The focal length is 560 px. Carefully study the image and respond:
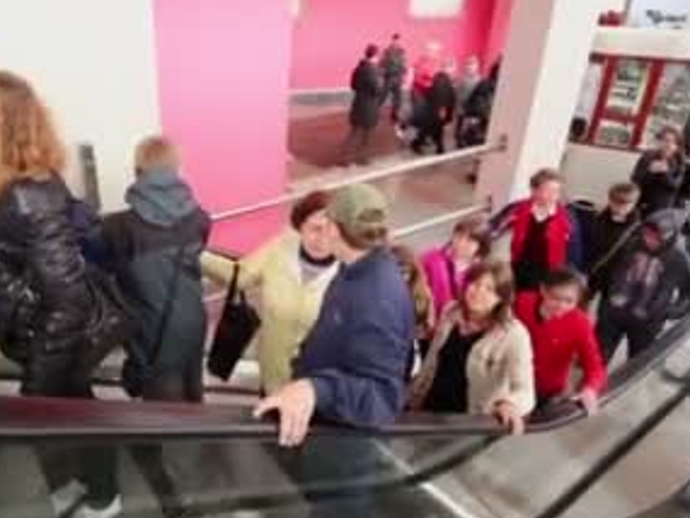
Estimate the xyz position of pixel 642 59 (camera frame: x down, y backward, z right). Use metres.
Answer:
(-1.93, -5.81, 2.73)

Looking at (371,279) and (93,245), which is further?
(93,245)

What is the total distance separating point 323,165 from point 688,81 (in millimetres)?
3845

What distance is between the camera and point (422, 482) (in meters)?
2.28

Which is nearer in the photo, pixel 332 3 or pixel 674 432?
pixel 674 432

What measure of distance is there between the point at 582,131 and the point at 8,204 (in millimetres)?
6063

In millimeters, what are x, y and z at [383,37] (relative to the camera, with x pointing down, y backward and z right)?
(-4249, -10656, 632)

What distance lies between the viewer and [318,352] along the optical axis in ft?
4.45

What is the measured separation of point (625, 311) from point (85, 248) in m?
2.71

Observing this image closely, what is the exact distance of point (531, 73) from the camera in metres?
3.26

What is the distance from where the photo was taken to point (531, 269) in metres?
3.10

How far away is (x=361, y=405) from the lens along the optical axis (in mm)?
1215

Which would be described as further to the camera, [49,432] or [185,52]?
[185,52]

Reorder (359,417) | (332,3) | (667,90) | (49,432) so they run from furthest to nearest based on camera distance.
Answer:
1. (332,3)
2. (667,90)
3. (359,417)
4. (49,432)

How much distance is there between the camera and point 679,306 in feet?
10.9

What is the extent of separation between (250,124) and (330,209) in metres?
2.16

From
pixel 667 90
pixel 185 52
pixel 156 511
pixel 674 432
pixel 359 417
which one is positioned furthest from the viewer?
pixel 667 90

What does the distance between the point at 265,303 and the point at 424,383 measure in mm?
772

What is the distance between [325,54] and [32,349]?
9.67m

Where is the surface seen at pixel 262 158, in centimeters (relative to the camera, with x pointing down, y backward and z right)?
(-65, -349, -55)

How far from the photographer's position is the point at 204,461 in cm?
160

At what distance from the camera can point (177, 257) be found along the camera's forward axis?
1.55 meters

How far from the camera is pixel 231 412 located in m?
1.04
